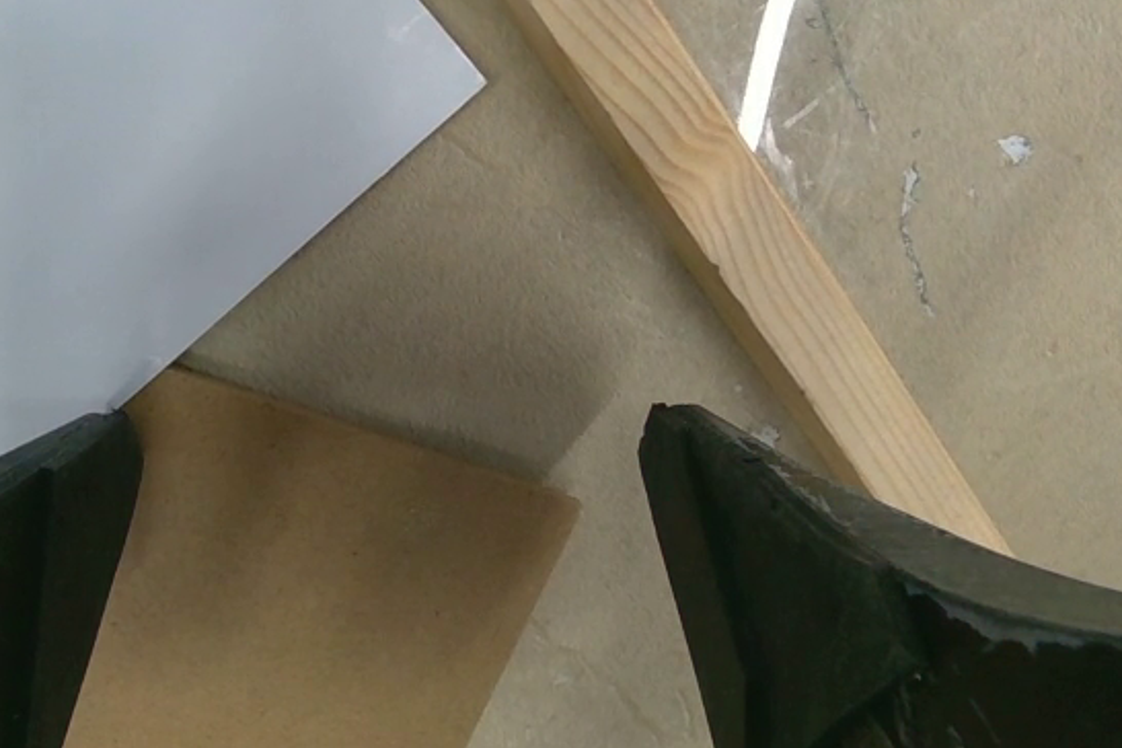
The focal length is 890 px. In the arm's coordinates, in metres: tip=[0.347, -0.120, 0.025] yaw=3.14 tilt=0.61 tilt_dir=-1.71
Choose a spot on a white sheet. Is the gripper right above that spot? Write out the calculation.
White sheet: pixel (1, 54)
Spot straight below the gripper: (390, 400)
Offset right in the picture: about -0.061 m
Offset up in the picture: about 0.060 m
Picture right, in the arm's axes = (cos(yaw), sin(yaw)) = (cos(3.14), sin(3.14)) = (-1.000, 0.002)
Picture up, in the arm's axes = (-sin(yaw), cos(yaw)) = (-0.002, -1.000)
Move = offset right * picture right + offset up * picture up = -0.061 * (-1.000, 0.002) + 0.060 * (-0.002, -1.000) = (0.061, -0.060) m
Goal = tip + move = (0.347, -0.120) + (0.061, -0.060) = (0.408, -0.180) m
Distance to move = sqrt(0.061^2 + (-0.060)^2) = 0.086 m
Lined up (within 0.02 m)? 0.086 >= 0.02, so no
